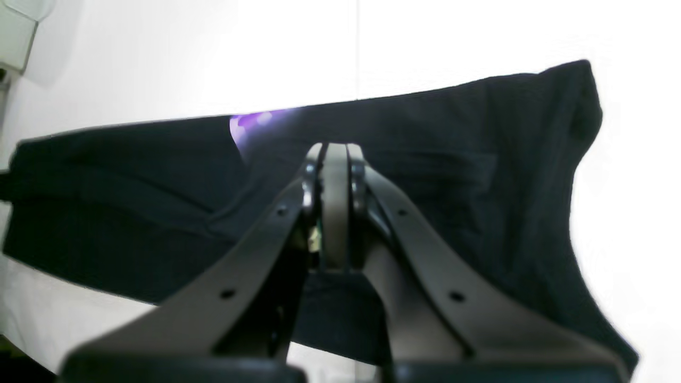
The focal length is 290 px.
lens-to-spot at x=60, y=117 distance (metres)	0.436
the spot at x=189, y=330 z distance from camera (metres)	0.049
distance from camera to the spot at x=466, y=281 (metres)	0.061
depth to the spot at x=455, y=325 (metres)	0.050
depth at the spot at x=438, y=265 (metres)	0.066
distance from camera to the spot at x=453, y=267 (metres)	0.066
